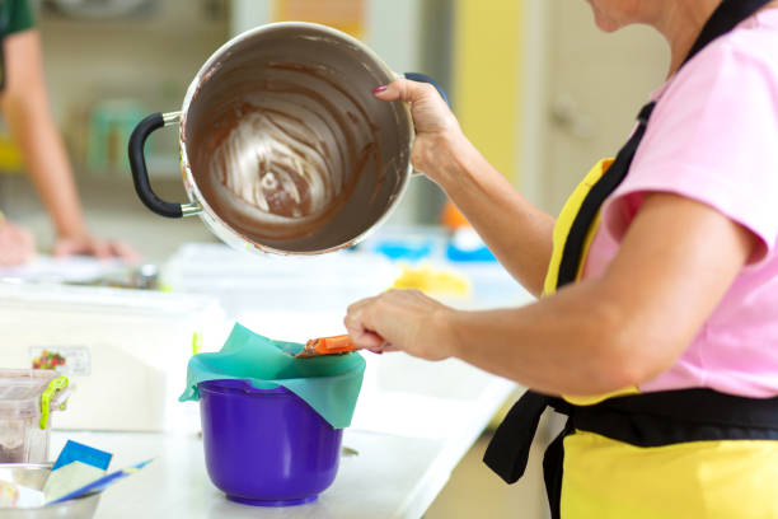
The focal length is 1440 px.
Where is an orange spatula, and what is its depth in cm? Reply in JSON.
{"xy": [327, 346], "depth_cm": 154.3}
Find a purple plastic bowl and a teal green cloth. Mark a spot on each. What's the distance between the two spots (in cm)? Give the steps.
Purple plastic bowl: at (266, 444), depth ≈ 151.3 cm
Teal green cloth: at (282, 370), depth ≈ 158.0 cm
Difference in the image plane ≈ 7.4 cm
Depth difference = 158.0 - 151.3 = 6.7 cm
Straight-line distance = sqrt(difference in the image plane^2 + depth difference^2) = sqrt(7.4^2 + 6.7^2) = 10.0 cm
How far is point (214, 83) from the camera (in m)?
1.59
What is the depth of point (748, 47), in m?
1.27
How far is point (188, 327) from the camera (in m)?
1.78
